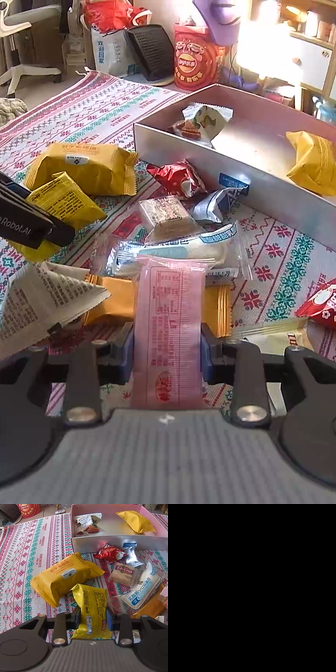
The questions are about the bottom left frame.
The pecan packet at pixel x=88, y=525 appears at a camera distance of 9.3 inches.
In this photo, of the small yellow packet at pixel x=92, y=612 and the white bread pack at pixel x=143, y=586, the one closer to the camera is the small yellow packet.
